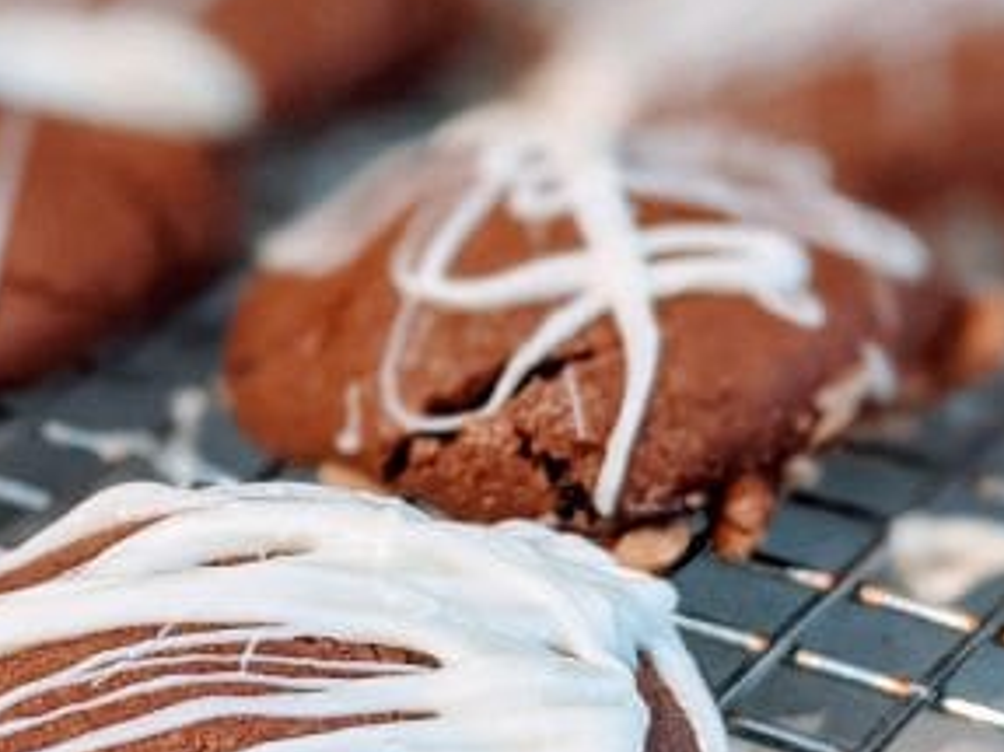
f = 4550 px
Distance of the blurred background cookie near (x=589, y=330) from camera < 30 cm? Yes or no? no
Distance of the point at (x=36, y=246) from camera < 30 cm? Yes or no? no
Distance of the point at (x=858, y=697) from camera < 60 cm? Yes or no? yes
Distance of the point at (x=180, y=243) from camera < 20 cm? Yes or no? no
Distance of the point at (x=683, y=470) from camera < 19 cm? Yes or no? no
